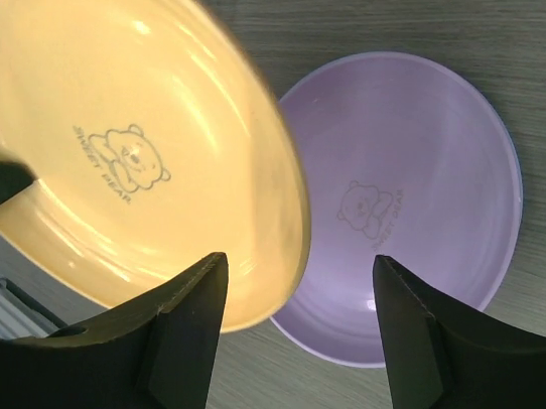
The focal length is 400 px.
Would the left arm have the shorter reach to the orange-yellow plate at pixel (x=150, y=134), if arms stood at the photo's left and right edges? yes
If you stood in front of the camera, facing it, which way, right or left, would you turn your head to look straight at the orange-yellow plate at pixel (x=150, y=134)? right
